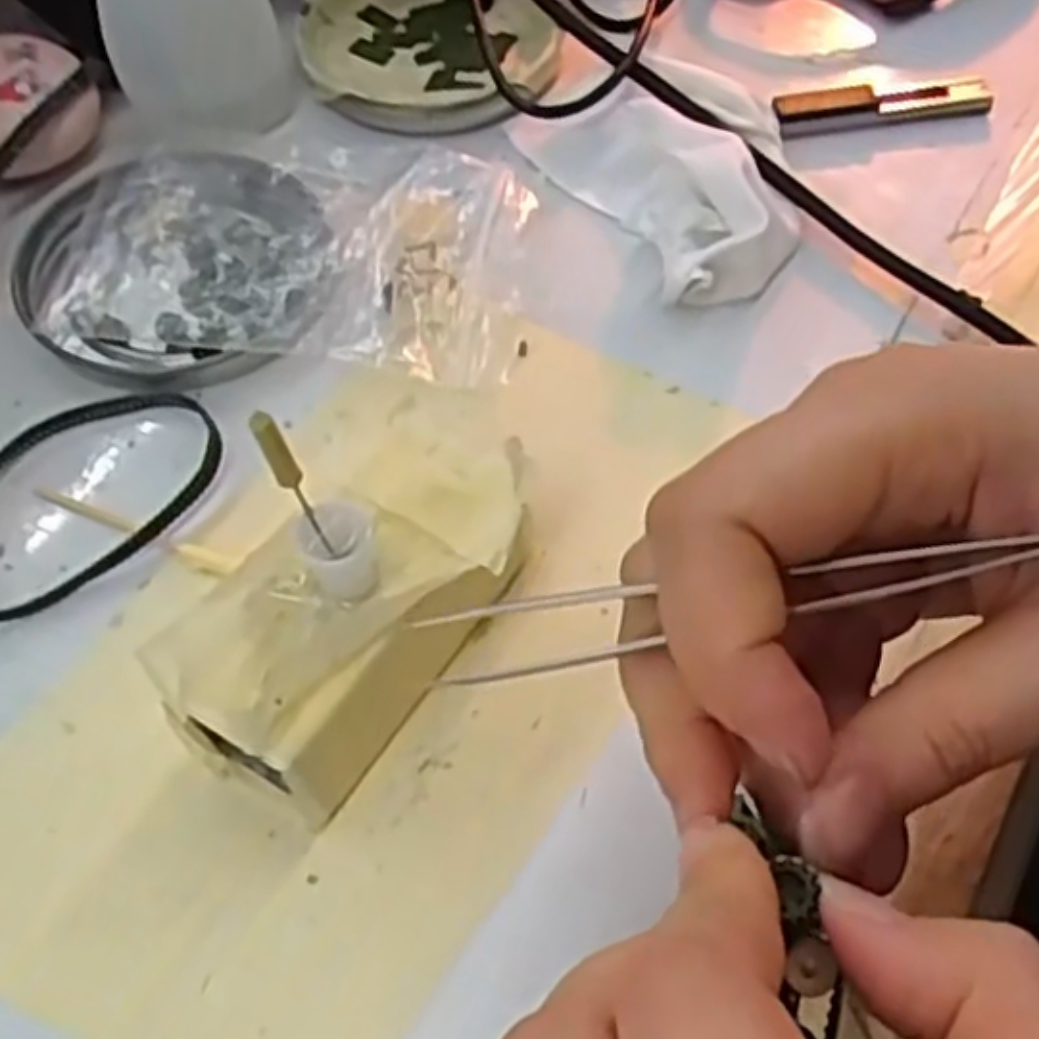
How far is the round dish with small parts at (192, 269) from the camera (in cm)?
30.8
